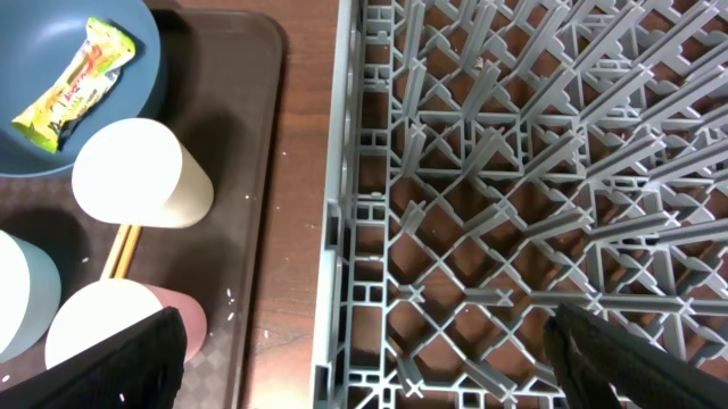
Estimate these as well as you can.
Measure the sideways offset of the white cup at (140, 181) from the jaws.
[a] 6 in to the right [b] 6 in to the left
b
What side-to-side motion aligns the claw with the dishwasher rack at (527, 193)?
[a] 6 in to the left [b] 6 in to the right
b
